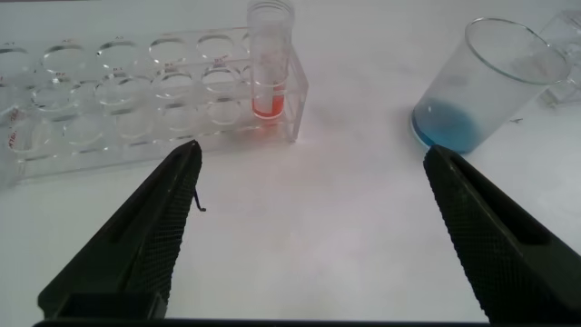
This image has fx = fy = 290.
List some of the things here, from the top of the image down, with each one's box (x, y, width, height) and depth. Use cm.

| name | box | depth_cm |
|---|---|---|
| clear plastic test tube | [247, 0, 47, 119] | 18.4 |
| glass with blue liquid | [410, 18, 160, 136] | 24.8 |
| clear plastic object | [0, 27, 308, 162] | 20.2 |

